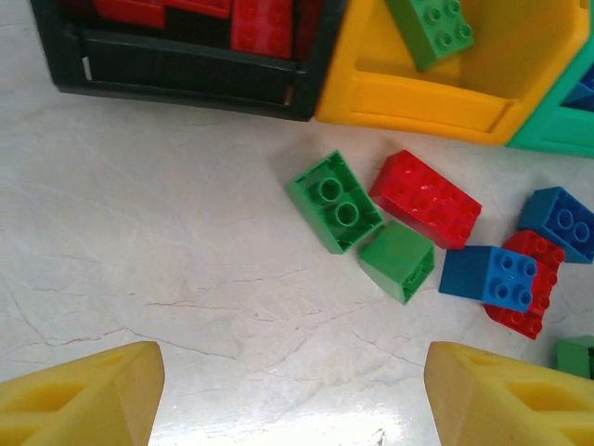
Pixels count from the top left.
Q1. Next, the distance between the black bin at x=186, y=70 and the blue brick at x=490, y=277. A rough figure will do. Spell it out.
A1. nineteen centimetres

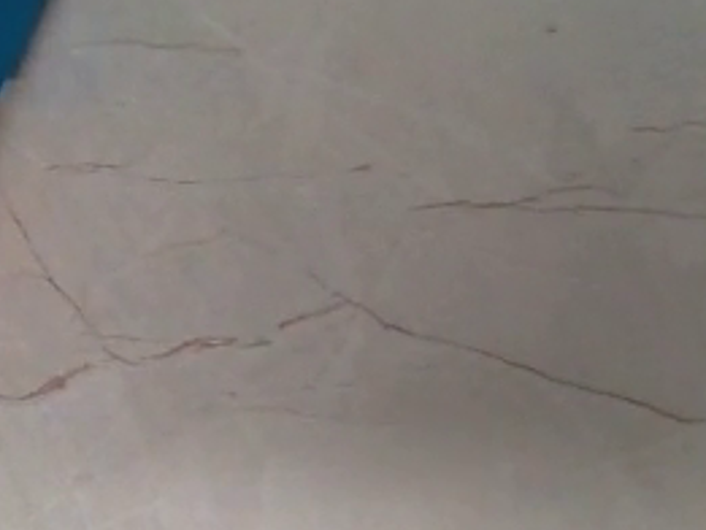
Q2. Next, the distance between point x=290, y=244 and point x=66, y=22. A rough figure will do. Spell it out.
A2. four centimetres

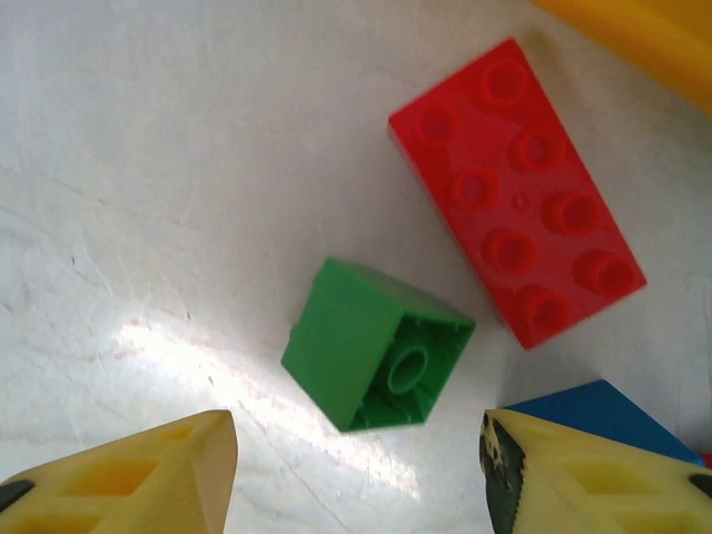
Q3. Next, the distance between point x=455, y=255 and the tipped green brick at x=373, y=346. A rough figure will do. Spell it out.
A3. four centimetres

